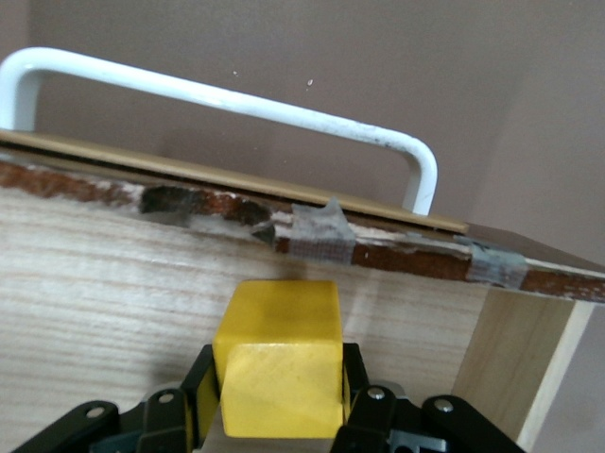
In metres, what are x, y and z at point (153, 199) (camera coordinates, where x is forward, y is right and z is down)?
(0.107, -0.044, -0.008)

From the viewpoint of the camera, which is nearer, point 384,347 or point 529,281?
point 529,281

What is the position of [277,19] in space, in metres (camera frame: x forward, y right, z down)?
(0.255, -0.019, -0.147)

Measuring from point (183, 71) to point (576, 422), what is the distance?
538mm

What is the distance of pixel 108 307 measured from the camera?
176 millimetres

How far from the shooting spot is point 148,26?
0.812 ft

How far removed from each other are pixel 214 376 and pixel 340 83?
0.22m

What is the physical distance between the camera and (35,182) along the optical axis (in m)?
0.10

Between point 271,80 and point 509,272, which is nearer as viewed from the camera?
point 509,272

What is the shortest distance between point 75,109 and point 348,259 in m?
0.25

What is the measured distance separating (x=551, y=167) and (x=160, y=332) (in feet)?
1.10

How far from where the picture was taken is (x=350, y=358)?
14.2 centimetres

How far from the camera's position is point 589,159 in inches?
12.56

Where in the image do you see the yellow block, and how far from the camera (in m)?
[280,362], 0.139 m

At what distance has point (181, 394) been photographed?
0.12 m

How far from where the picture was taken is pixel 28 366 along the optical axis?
0.589 ft

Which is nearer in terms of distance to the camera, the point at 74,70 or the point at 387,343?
the point at 74,70

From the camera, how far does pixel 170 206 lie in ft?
0.37
